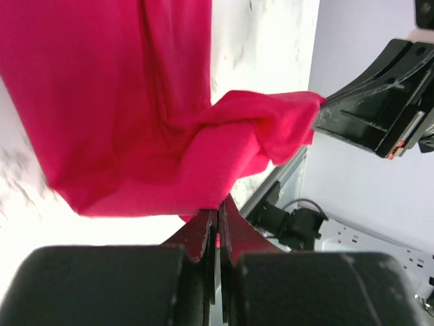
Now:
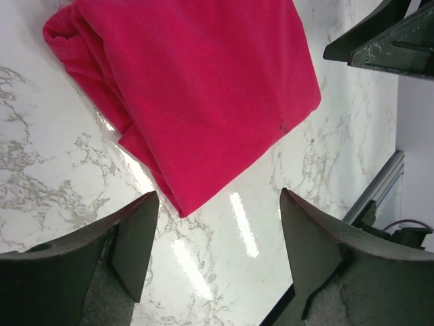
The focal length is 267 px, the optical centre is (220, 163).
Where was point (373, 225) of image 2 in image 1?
[276, 204]
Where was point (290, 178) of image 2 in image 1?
hidden
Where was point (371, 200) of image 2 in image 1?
[276, 181]
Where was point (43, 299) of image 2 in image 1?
on the gripper
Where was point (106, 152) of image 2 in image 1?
out of view
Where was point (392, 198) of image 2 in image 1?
[295, 180]
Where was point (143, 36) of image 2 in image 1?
out of view
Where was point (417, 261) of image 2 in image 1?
on the gripper
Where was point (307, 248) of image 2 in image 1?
on the gripper
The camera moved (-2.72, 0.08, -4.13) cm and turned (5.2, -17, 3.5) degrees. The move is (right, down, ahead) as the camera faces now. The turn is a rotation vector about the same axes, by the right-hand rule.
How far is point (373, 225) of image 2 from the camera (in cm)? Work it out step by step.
Match in image 1: (276, 204)
Lens distortion: small
With the camera's turn undone = (276, 204) rotated by (-5.2, 17, -3.5) degrees = (373, 229)
Shift in y = 229 - 225 = 4 px, too small to triangulate
Depth by eye ≈ 68.9 cm
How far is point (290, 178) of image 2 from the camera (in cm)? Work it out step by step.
Match in image 1: hidden, so can't triangulate
Depth by eye ≈ 39.3 cm
